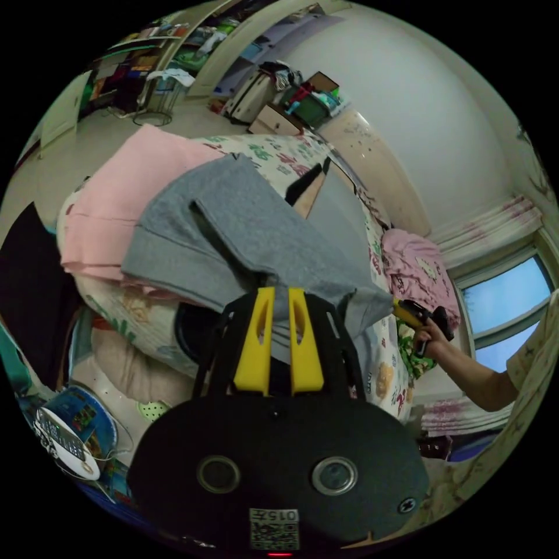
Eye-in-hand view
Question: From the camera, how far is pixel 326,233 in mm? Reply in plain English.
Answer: Maybe 653 millimetres.

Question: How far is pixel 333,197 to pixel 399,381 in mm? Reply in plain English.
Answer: Roughly 1345 millimetres.

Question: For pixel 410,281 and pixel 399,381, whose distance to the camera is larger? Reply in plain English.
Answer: Pixel 410,281 lies farther out.

